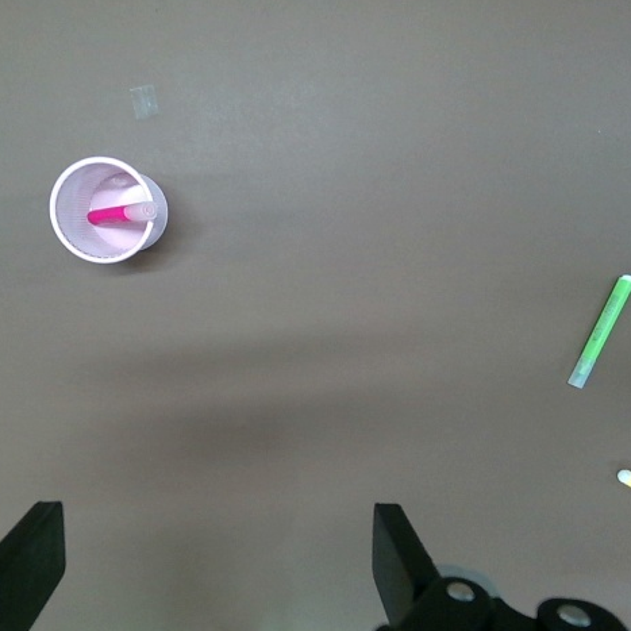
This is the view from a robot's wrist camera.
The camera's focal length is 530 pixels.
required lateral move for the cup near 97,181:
left
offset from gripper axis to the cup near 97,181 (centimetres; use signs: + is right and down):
[-14.5, -16.3]
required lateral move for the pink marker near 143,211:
left
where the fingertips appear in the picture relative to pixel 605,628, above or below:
above
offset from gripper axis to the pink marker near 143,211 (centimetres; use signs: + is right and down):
[-8.4, -12.5]
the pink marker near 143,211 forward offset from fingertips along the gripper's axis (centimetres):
29.2
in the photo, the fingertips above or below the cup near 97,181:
below
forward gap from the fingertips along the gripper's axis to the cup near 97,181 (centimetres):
36.8
